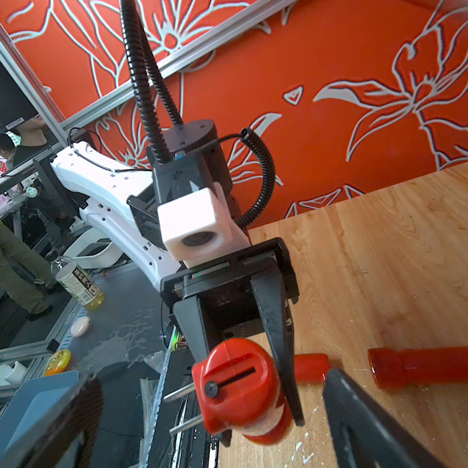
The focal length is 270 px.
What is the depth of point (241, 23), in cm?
53.0
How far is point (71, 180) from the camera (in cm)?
41.7
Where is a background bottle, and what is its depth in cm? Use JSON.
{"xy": [80, 283], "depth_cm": 74.9}
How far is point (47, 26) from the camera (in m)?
0.571
